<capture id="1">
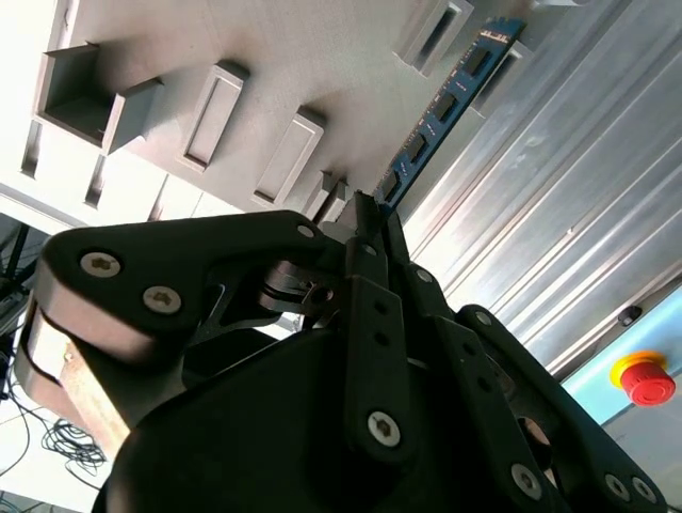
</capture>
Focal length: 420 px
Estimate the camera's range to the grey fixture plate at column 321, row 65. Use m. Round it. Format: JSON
{"value_m": 0.22}
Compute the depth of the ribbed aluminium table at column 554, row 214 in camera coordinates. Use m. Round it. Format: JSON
{"value_m": 0.27}
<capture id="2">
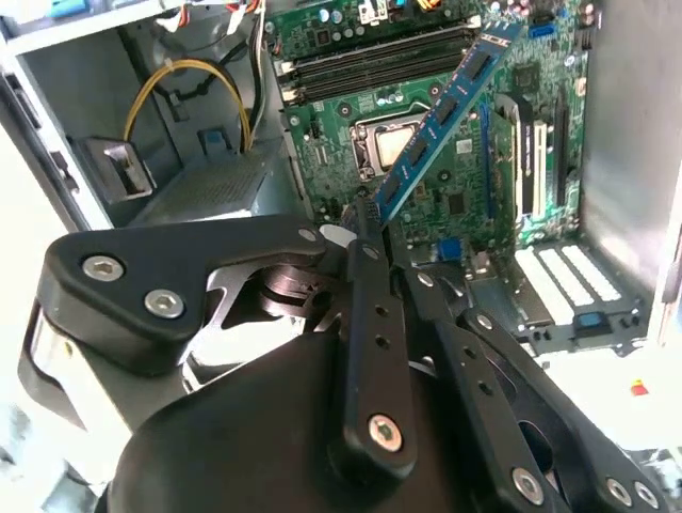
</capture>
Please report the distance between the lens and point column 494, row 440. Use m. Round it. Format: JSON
{"value_m": 0.07}
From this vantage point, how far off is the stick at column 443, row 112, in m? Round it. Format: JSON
{"value_m": 0.15}
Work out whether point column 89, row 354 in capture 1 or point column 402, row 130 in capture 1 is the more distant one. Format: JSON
{"value": "point column 402, row 130 in capture 1"}
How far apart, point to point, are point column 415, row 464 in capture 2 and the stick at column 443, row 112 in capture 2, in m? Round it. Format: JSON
{"value_m": 0.12}
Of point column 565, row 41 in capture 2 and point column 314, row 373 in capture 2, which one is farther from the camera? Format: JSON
{"value": "point column 565, row 41 in capture 2"}
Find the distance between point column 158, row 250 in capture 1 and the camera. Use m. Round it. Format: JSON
{"value_m": 0.09}
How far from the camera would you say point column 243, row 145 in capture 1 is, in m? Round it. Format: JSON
{"value_m": 0.24}
